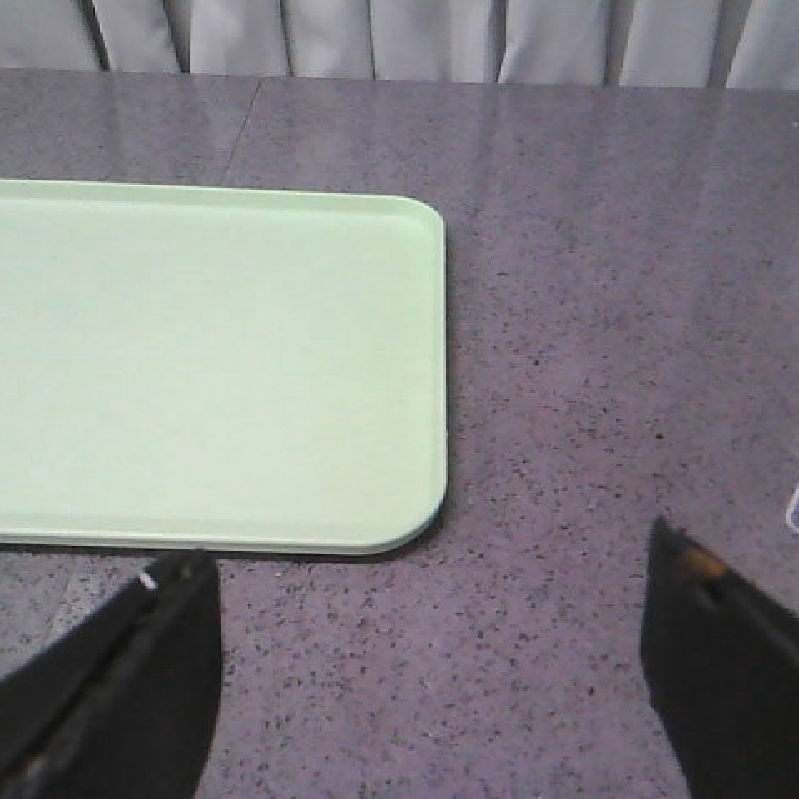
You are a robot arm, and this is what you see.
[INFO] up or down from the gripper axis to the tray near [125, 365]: down
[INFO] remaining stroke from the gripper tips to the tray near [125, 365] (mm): 262
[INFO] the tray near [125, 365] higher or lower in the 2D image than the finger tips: higher
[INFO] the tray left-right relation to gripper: left
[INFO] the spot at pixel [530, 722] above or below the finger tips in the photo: below
